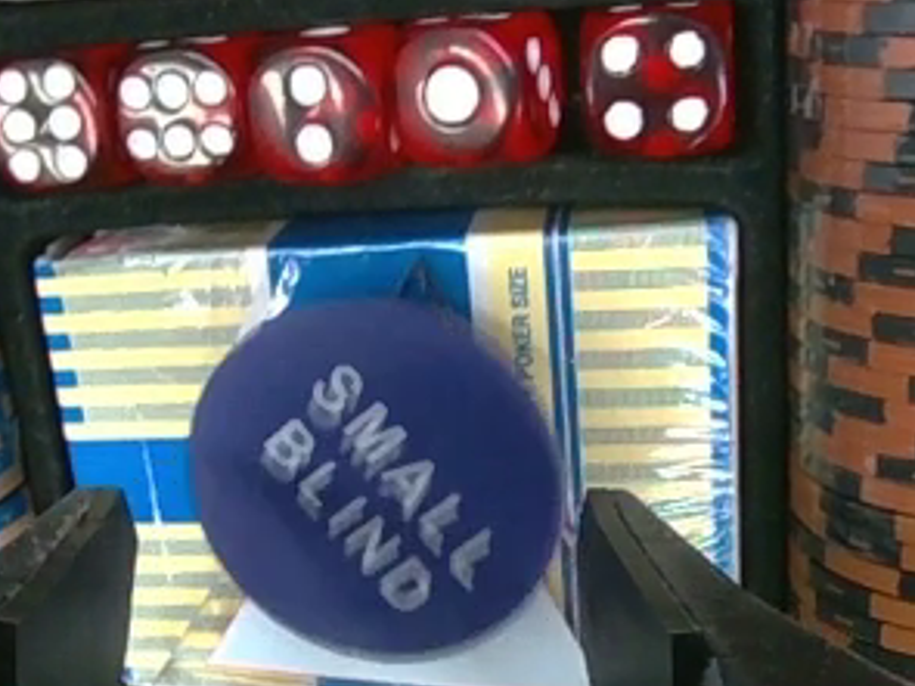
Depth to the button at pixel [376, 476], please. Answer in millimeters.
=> Along the camera's viewing axis, the button at pixel [376, 476] is 166 mm out.
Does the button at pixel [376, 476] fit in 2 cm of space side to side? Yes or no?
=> no
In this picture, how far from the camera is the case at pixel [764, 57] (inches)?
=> The camera sees the case at pixel [764, 57] at a depth of 6.1 in.
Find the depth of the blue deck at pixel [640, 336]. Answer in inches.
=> Looking through the camera, the blue deck at pixel [640, 336] is about 6.6 in away.
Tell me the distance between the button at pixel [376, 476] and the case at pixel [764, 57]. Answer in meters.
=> The case at pixel [764, 57] lies at a distance from the button at pixel [376, 476] of about 0.068 m.
